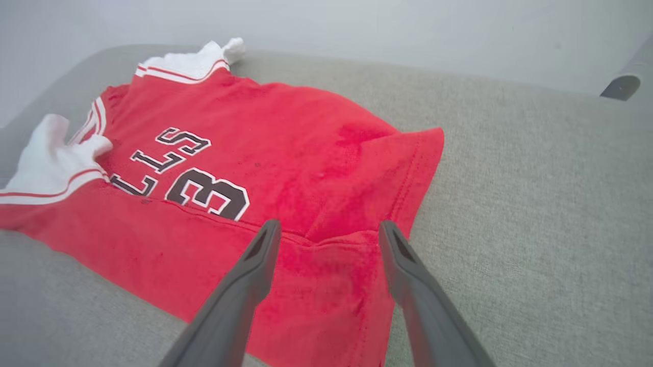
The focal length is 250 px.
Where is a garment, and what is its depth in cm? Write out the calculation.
Location: (239, 152)
Opposite edges: (176, 315), (266, 84)
Span in pixels = √((266 - 176)² + (315 - 84)²) = 248 px
Actual span ≈ 22.6 cm
Distance = focal length · actual span / span in pixels = 250 · 22.6 / 248 = 22.8 cm
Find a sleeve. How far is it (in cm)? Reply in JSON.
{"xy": [139, 238], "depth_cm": 20.5}
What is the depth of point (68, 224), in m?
0.22
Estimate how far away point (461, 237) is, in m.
0.18
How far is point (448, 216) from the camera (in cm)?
18.8
